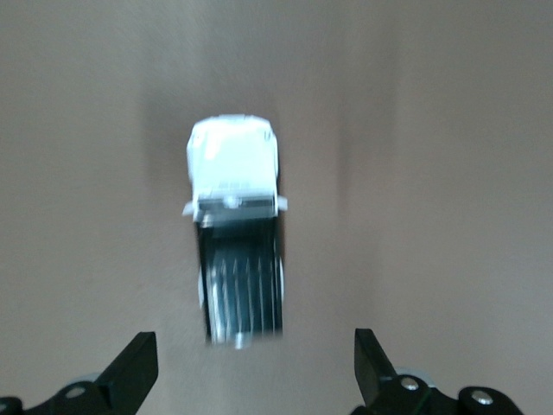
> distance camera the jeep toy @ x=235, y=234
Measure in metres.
0.181 metres
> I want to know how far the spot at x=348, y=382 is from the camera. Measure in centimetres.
24.3 centimetres
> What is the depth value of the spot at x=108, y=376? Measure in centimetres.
11.5 centimetres
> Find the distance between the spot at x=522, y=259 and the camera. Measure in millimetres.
242 millimetres
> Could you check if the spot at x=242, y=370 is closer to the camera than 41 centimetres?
yes
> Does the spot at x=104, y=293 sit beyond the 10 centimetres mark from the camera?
yes
